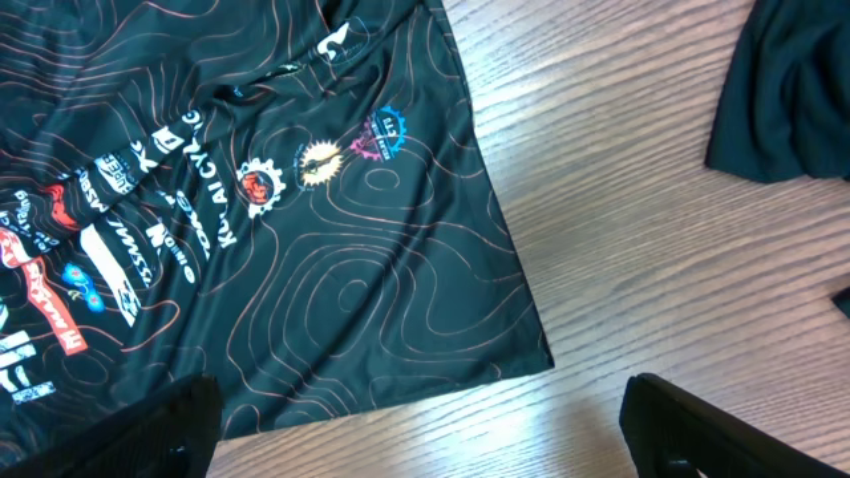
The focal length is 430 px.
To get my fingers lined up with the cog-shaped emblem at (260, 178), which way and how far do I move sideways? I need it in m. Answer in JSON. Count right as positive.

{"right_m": -0.127}

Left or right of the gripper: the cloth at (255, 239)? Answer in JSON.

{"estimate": "left"}

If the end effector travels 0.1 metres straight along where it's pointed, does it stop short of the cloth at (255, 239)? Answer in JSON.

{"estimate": true}

